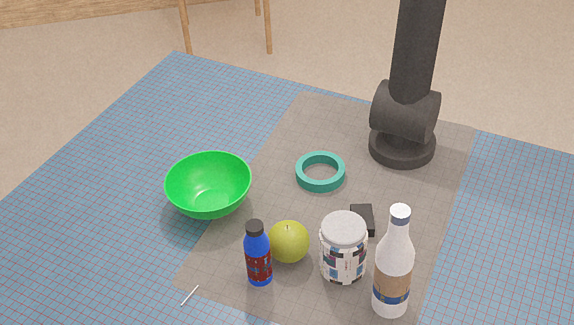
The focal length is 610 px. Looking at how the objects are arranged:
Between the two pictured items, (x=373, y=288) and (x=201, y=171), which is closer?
(x=373, y=288)

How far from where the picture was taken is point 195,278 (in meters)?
1.093

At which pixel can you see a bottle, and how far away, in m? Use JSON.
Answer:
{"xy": [257, 254], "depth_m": 1.013}

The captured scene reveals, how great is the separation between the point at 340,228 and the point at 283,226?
11.6cm

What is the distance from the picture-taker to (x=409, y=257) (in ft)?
3.029

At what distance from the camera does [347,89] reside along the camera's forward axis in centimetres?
272.1

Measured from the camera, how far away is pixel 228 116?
1435 millimetres

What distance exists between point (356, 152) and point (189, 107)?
0.425 m

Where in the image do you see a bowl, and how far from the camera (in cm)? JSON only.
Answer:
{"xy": [208, 184], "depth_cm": 125.9}

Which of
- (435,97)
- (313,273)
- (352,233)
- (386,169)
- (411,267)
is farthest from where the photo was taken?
(386,169)

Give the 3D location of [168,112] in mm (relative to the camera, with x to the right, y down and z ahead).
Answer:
(-281, -118, 1455)

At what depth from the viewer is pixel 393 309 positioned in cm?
99.7

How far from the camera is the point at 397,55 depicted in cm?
116.3

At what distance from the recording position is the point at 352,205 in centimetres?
117.5

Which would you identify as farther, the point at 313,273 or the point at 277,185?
the point at 277,185

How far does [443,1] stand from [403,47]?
10.8 cm

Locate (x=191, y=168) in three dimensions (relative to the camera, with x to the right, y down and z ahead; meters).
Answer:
(-0.194, 0.012, 1.250)

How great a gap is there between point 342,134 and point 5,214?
0.723 m

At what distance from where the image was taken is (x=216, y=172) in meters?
1.260
